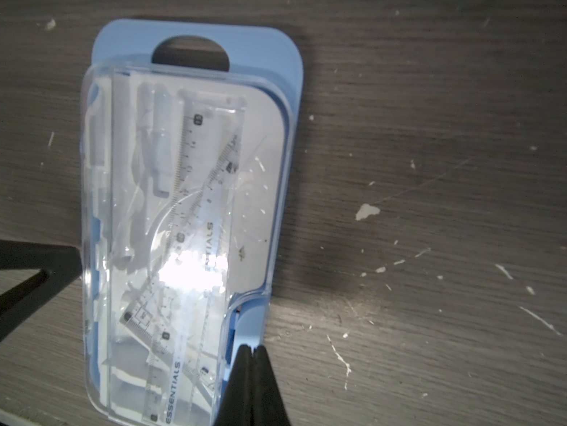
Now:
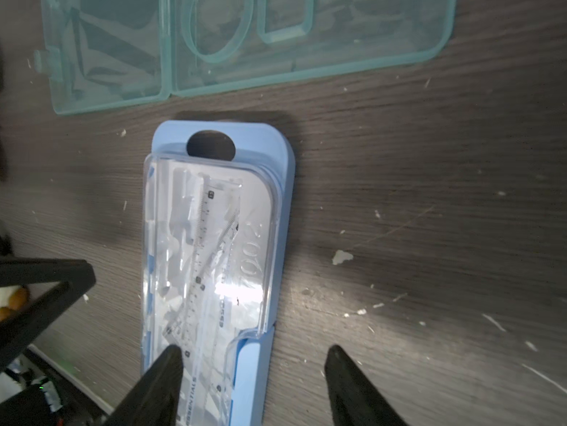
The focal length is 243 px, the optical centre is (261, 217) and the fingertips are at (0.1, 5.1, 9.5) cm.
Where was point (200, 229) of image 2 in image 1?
[181, 168]
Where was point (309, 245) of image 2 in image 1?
[330, 198]
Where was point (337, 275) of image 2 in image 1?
[359, 231]
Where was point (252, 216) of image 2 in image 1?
[260, 149]
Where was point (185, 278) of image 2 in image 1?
[152, 243]
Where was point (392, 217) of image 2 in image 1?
[427, 168]
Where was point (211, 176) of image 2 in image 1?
[198, 94]
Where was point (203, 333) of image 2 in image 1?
[181, 307]
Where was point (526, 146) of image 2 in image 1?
[563, 103]
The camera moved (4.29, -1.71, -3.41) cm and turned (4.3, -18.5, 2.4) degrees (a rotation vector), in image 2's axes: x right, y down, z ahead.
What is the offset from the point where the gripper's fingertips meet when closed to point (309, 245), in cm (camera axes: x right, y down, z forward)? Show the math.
Same point in image 1: (330, 198)
Lens distortion: small
Corrected for the turn = (330, 198) rotated by (-4.3, 18.5, -2.4) degrees = (426, 210)
Shift in x = 426 − 309 = 117 px
Pixels from centre = 426 − 261 = 165 px
Depth = (focal length × move right − pixels from centre × move ahead) / shift = (243 × 4.29 − 165 × (-3.41)) / 117 = (1042.47 − (-562.65)) / 117 = 1605.12 / 117 = 13.7 cm
Right of the camera = (x − centre x) × depth / focal length = (309 − 261) × 13.7 / 243 = 2.7 cm
Down from the camera = (y − centre y) × depth / focal length = (245 − 217) × 13.7 / 243 = 1.6 cm
From the fingertips = (right, down, depth) − fingertips = (2.7, 1.6, 13.7) − (0.1, 5.1, 9.5) = (2.6, -3.5, 4.2) cm
Is that point where the fingertips would close? no
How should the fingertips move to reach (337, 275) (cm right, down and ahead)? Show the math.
Same point in image 1: (359, 231)
Lens distortion: small
Corrected for the turn = (359, 231) rotated by (-4.3, 18.5, -2.4) degrees = (471, 248)
Shift in x = 471 − 337 = 134 px
Pixels from centre = 471 − 261 = 210 px
Depth = (focal length × move right − pixels from centre × move ahead) / shift = (243 × 4.29 − 210 × (-3.41)) / 134 = (1042.47 − (-716.1)) / 134 = 1758.57 / 134 = 13.1 cm
Right of the camera ≈ 4.1 cm
Down from the camera ≈ 2.9 cm
From the fingertips = (right, down, depth) − fingertips = (4.1, 2.9, 13.1) − (0.1, 5.1, 9.5) = (4.0, -2.2, 3.6) cm
Is that point where the fingertips would close? no
